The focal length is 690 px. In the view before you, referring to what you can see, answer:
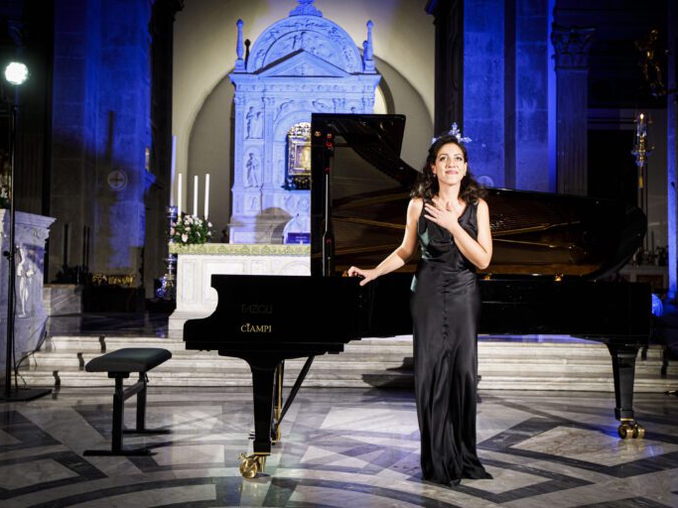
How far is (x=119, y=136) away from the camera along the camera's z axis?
12.5 meters

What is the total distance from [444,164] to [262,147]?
10952 millimetres

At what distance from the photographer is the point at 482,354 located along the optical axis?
652 cm

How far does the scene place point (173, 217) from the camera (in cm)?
853

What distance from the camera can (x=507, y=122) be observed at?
10.9 meters

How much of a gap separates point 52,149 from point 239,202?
3608 millimetres

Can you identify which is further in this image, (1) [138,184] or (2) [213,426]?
(1) [138,184]

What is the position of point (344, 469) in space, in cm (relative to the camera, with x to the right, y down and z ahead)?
(3, 107, 340)

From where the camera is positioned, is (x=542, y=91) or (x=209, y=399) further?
(x=542, y=91)

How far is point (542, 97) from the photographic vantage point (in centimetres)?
1047

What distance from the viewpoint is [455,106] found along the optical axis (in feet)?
45.4

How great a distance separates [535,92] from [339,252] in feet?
24.3

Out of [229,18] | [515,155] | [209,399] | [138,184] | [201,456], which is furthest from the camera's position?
[229,18]

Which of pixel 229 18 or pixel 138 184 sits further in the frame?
pixel 229 18

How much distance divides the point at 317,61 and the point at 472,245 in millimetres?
11476

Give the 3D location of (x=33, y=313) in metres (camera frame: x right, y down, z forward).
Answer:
(-2.91, 0.56, 6.50)

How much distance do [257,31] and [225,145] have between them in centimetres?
325

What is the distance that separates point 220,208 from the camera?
58.2 ft

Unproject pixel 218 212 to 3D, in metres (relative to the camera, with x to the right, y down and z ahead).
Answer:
(-3.11, -1.07, 17.74)

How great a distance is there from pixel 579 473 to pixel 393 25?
16.1 metres

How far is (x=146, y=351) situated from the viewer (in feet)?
13.2

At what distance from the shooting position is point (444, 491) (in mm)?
3016

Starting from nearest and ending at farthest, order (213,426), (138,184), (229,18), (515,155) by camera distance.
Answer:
(213,426) < (515,155) < (138,184) < (229,18)
